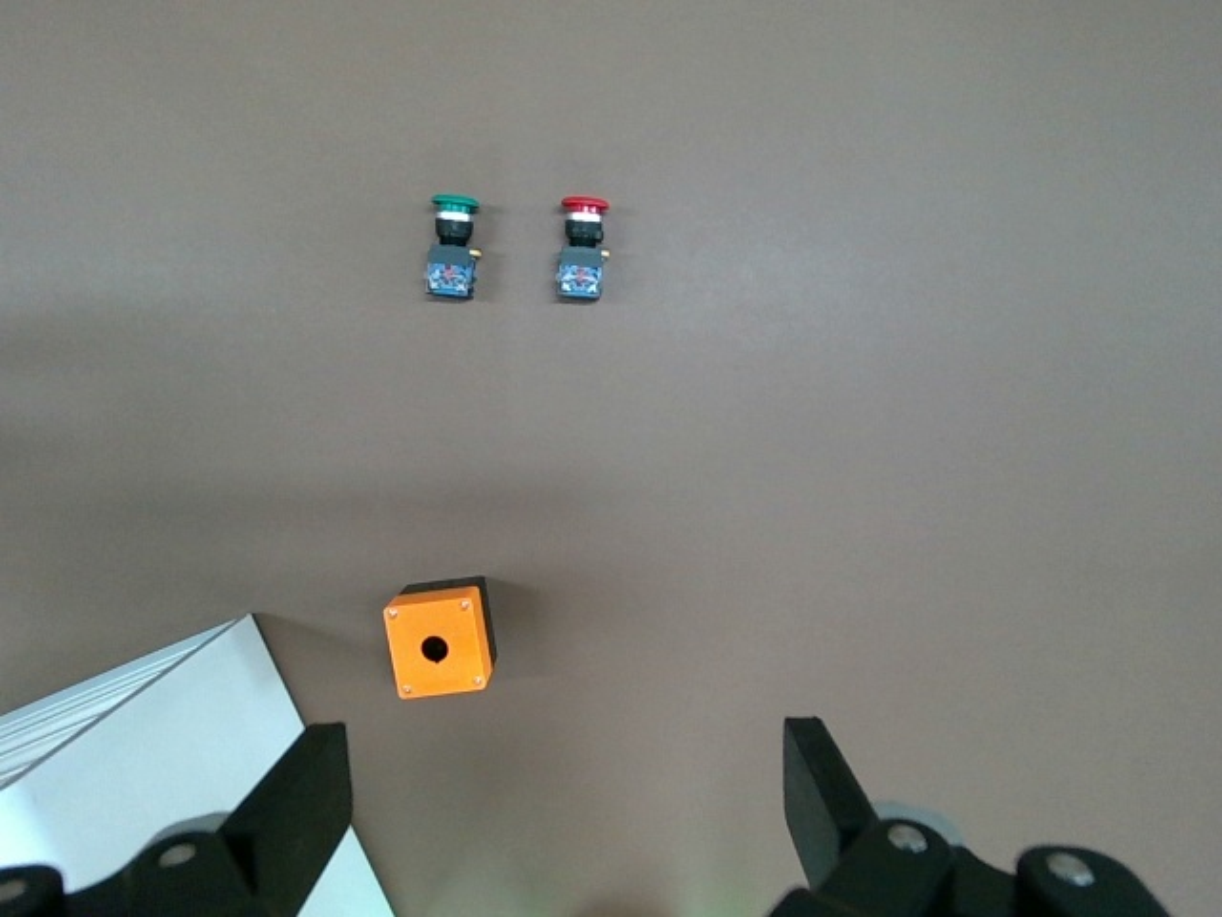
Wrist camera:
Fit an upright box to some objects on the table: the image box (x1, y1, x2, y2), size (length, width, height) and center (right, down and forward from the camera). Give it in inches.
1. orange box: [384, 577, 496, 699], [3.4, 3.2, 2.5], [-5.4, 5.7, 24.5] in

